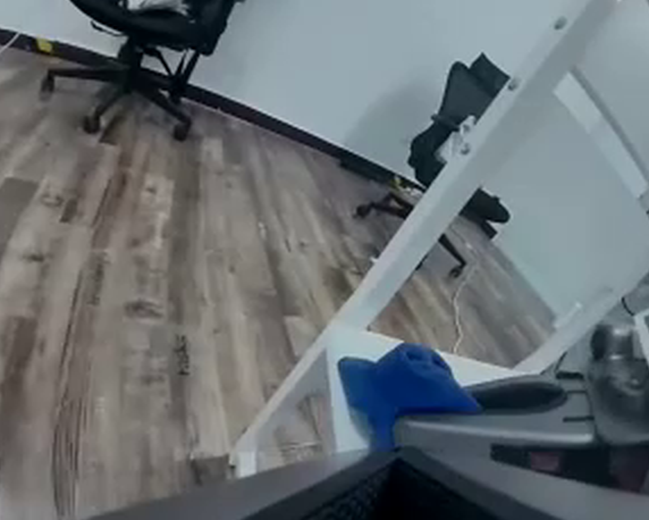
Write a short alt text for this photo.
A tilted view of a room with office furniture, a white frame and a crumpled blue item in the foreground.
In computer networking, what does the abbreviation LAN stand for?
Local area network
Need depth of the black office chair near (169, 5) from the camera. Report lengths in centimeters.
I'd estimate 105.8 centimeters.
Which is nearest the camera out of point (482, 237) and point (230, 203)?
Should be point (230, 203).
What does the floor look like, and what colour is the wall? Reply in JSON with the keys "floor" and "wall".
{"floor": "wood-look planks", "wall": "white"}
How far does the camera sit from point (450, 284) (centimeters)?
I'd say 169.4 centimeters.
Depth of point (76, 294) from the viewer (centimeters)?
That's 69.0 centimeters.
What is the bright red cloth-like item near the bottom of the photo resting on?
The cloth-like item is blue, not red, and it rests on a white surface and a grey object.
